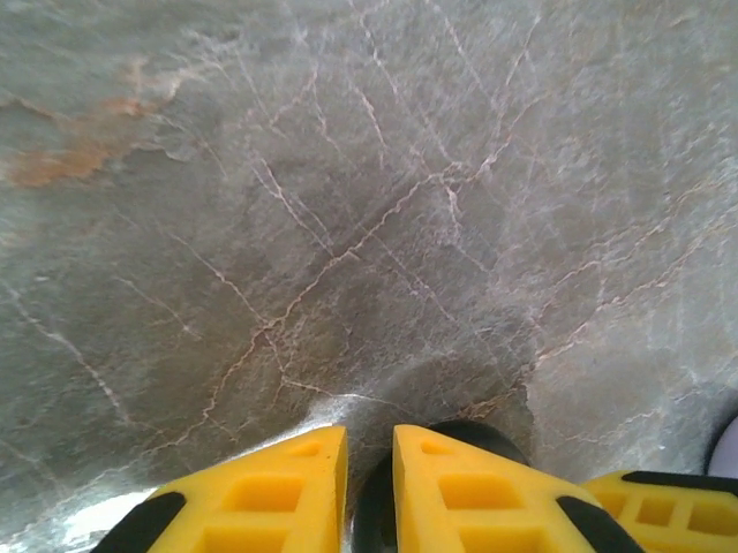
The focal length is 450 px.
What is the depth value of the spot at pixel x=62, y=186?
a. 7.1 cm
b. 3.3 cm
a

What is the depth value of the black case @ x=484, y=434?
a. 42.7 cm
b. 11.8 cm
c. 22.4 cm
b

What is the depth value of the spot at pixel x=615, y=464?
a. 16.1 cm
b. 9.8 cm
a

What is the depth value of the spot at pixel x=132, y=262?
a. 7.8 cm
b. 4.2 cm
a

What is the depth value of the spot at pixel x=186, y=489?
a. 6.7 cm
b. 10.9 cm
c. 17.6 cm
a

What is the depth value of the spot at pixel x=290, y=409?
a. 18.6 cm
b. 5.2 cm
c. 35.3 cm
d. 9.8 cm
d

